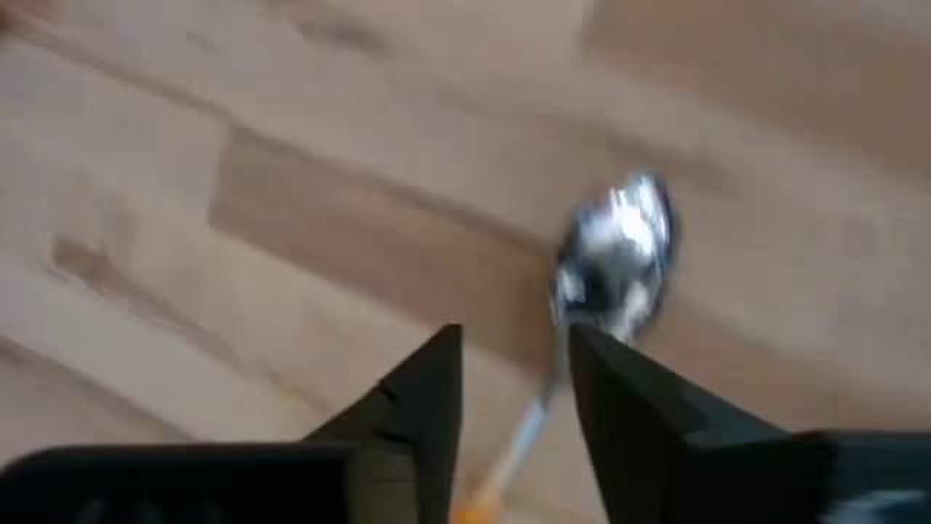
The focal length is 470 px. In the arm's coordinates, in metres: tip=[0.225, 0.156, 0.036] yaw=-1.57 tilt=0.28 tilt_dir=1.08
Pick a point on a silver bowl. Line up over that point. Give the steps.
Silver bowl: at (618, 259)
Spot straight below the gripper: (543, 284)
Offset right in the picture ~ 0.024 m
Offset up in the picture ~ 0.010 m
Picture right, in the arm's axes = (cos(yaw), sin(yaw)) = (cos(-1.57), sin(-1.57)) = (0.001, -1.000)
Picture up, in the arm's axes = (-sin(yaw), cos(yaw)) = (1.000, 0.001)
Move = offset right * picture right + offset up * picture up = 0.024 * (0.001, -1.000) + 0.010 * (1.000, 0.001) = (0.010, -0.024) m
Goal = tip + move = (0.225, 0.156) + (0.010, -0.024) = (0.235, 0.132) m
Length of the move = sqrt(0.010**2 + (-0.024)**2) = 0.026 m
Lined up already (within 0.02 m)? 0.026 >= 0.02, so no
